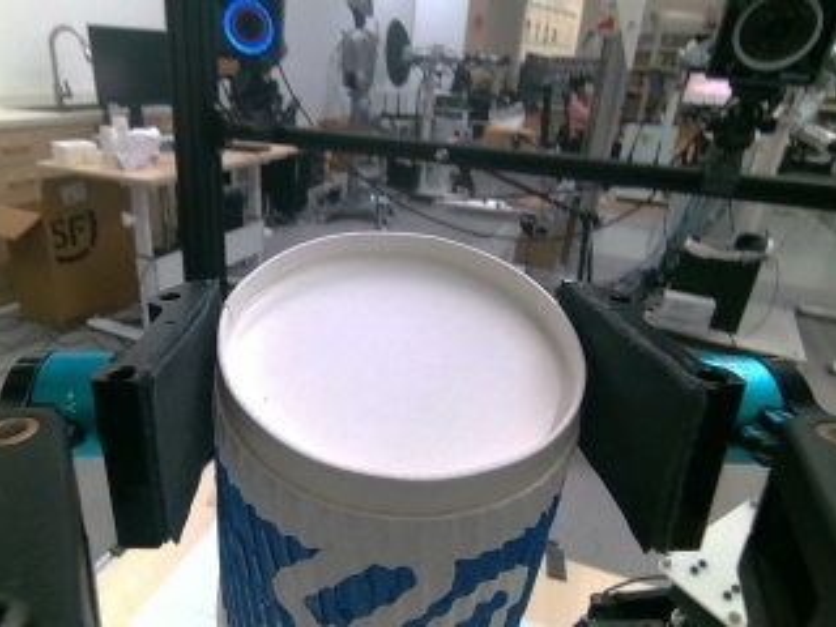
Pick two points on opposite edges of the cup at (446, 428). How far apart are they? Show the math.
Real size ≈ 5.3 cm
Endpoints: (215, 428), (576, 428)
Apparent size = 576 − 215 = 361 px
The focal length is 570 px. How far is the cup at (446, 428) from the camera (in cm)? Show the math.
Distance = focal length × real size ÷ apparent size = 570 × 5.3 ÷ 361 = 8.4 cm
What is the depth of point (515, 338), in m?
0.098
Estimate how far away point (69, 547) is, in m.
0.050
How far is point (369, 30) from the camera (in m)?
4.140
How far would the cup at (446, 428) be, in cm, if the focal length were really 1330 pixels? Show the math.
Distance = focal length × real size ÷ apparent size = 1330 × 5.3 ÷ 361 = 19.5 cm
